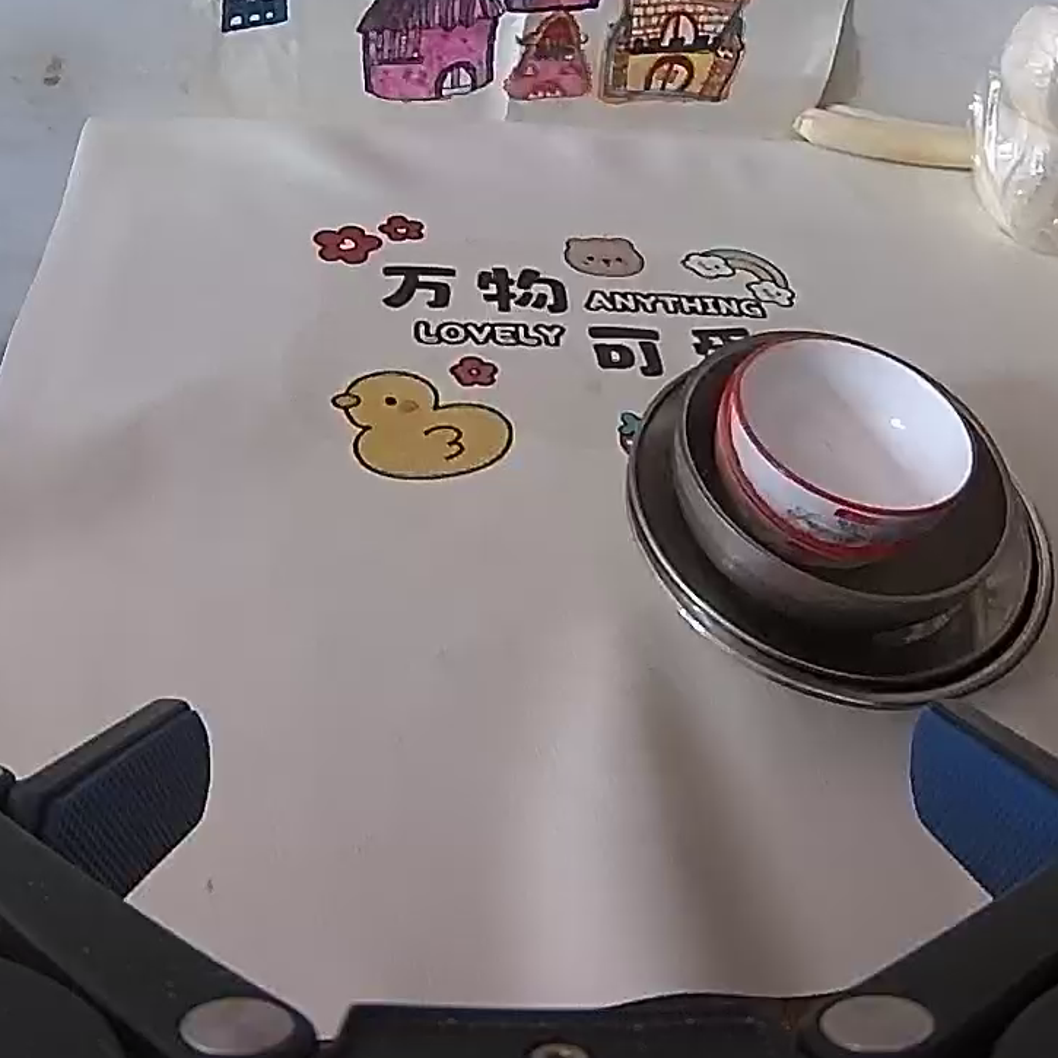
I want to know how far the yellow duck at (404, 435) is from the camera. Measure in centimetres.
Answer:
The yellow duck at (404, 435) has a depth from the camera of 42.5 cm.
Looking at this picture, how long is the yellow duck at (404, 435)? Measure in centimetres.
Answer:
From one end to the other, the yellow duck at (404, 435) is roughly 7.0 cm.
